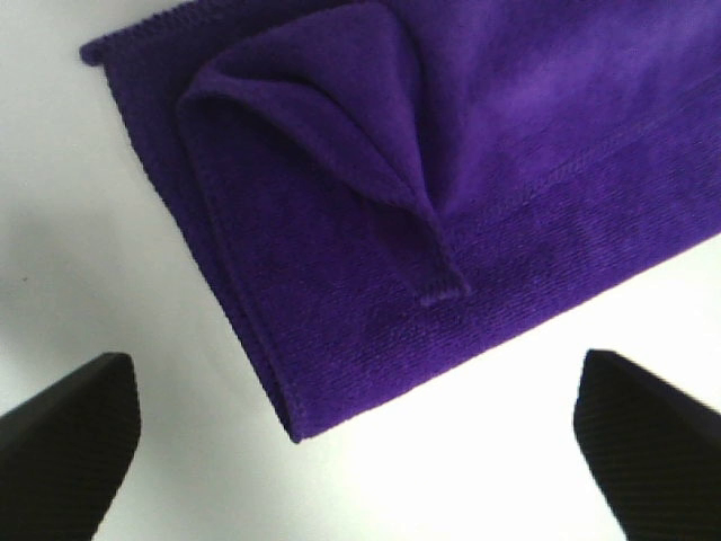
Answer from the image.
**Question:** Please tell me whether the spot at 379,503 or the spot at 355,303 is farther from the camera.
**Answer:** Out of the spot at 379,503 and the spot at 355,303, the one further from the camera is the spot at 379,503.

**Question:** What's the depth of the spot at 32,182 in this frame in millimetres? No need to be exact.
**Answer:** From where the picture was taken, the spot at 32,182 is about 145 mm away.

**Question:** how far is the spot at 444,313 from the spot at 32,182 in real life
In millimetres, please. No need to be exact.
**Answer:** From the spot at 32,182 to the spot at 444,313 it is 121 mm.

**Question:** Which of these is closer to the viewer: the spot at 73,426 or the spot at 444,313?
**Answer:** Between the spot at 73,426 and the spot at 444,313, the one closer to the camera is the spot at 73,426.

